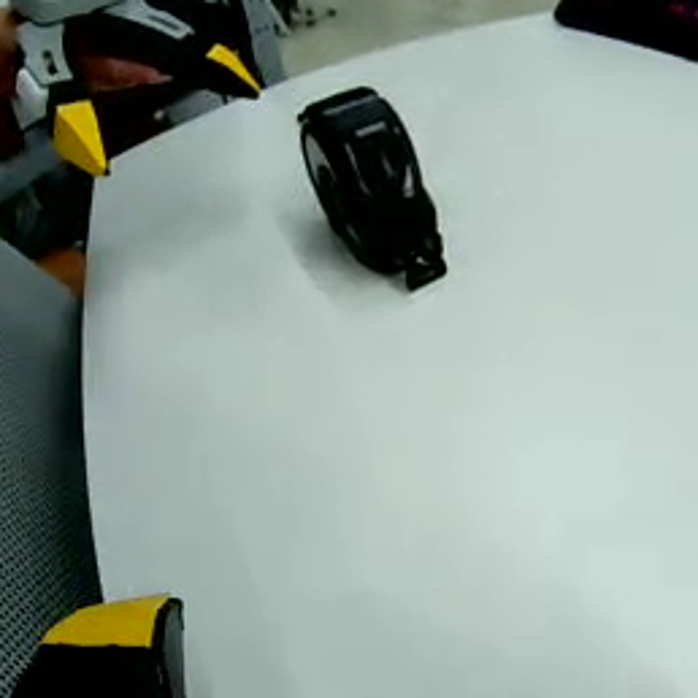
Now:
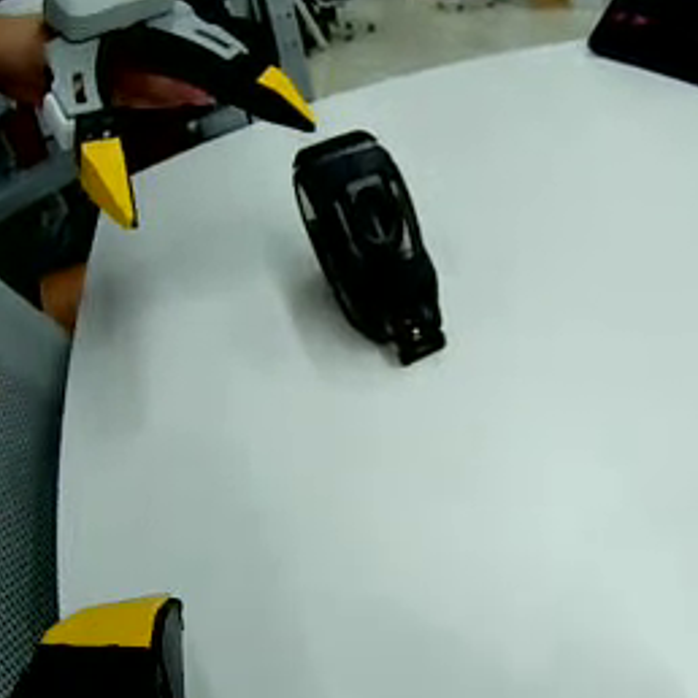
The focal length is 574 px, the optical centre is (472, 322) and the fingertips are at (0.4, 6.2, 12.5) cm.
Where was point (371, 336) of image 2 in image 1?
[377, 268]
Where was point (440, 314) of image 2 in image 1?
[442, 244]
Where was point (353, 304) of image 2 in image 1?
[360, 238]
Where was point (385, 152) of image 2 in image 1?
[387, 104]
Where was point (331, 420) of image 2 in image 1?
[346, 342]
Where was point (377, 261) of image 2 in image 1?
[383, 198]
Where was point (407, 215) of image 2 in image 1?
[409, 157]
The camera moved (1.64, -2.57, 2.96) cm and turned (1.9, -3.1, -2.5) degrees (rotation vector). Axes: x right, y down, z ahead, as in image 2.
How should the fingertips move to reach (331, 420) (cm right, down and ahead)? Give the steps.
In image 1: (346, 342)
Lens distortion: small
Without the rotation = (346, 342) rotated by (-1.9, 3.1, 2.5) degrees = (377, 356)
Shift in y = 356 − 420 = -64 px
Pixels from centre = 356 − 322 = 34 px
Depth = (focal length × move down − pixels from centre × move ahead) / shift = (574 × (-2.57) − 34 × 2.96) / (-64) = (-1475.18 − 100.64) / (-64) = -1575.82 / (-64) = 24.6 cm
Right of the camera ≈ -6.3 cm
Down from the camera ≈ 4.4 cm
Offset = (right, down, depth) − fingertips = (-6.3, 4.4, 24.6) − (0.4, 6.2, 12.5) = (-6.7, -1.8, 12.1) cm
Between the fingers? no
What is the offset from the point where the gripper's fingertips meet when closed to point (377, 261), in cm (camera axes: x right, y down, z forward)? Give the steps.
In image 1: (383, 198)
Lens distortion: small
Without the rotation = (383, 198) rotated by (-1.9, 3.1, 2.5) degrees = (420, 216)
Shift in y = 216 − 261 = -45 px
Pixels from centre = 216 − 322 = -106 px
Depth = (focal length × move down − pixels from centre × move ahead) / shift = (574 × (-2.57) − (-106) × 2.96) / (-45) = (-1475.18 − (-313.76)) / (-45) = -1161.42 / (-45) = 25.8 cm
Right of the camera = (x − centre x) × depth / focal length = (377 − 472) × 25.8 / 574 = -4.3 cm
Down from the camera = (y − centre y) × depth / focal length = (261 − 322) × 25.8 / 574 = -2.7 cm
Offset = (right, down, depth) − fingertips = (-4.3, -2.7, 25.8) − (0.4, 6.2, 12.5) = (-4.7, -8.9, 13.3) cm
Between the fingers? no
